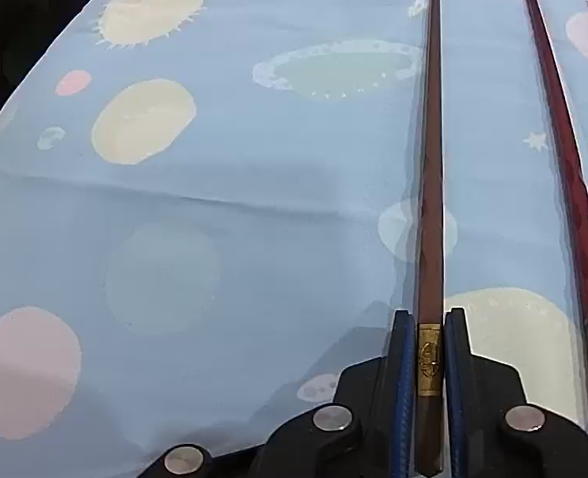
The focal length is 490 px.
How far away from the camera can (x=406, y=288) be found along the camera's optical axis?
140mm

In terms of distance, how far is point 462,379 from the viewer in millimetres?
88

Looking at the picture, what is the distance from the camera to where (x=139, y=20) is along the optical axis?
23.5cm

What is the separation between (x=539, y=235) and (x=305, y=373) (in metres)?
0.08

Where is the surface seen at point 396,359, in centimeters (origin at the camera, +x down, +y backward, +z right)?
(2.5, -9.6, 2.0)

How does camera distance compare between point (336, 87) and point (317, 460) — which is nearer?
point (317, 460)

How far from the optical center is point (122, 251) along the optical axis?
16.1 centimetres

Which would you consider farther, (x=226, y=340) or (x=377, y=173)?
(x=377, y=173)

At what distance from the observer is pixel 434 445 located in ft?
0.36

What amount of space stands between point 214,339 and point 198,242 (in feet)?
0.11

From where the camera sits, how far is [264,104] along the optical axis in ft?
0.61

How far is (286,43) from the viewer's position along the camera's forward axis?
0.674 feet

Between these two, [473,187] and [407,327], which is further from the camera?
[473,187]

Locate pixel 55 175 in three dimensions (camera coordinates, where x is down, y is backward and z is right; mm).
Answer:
(-23, -185, -101)

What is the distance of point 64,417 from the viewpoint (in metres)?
0.13

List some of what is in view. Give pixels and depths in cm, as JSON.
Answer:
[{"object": "blue tablecloth", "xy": [191, 159], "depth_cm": 17.7}]

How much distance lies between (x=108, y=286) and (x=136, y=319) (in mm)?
17

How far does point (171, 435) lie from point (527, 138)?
15.6cm
